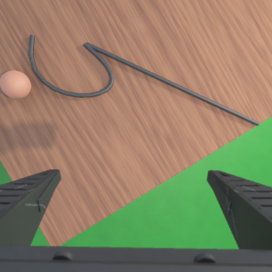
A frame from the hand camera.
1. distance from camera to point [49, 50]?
Approximately 307 millimetres.
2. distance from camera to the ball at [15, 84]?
Approximately 264 millimetres.
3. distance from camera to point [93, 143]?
Approximately 309 millimetres.
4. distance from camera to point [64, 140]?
Approximately 304 millimetres.
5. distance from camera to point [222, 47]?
Approximately 335 millimetres.
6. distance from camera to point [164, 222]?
Approximately 919 millimetres.
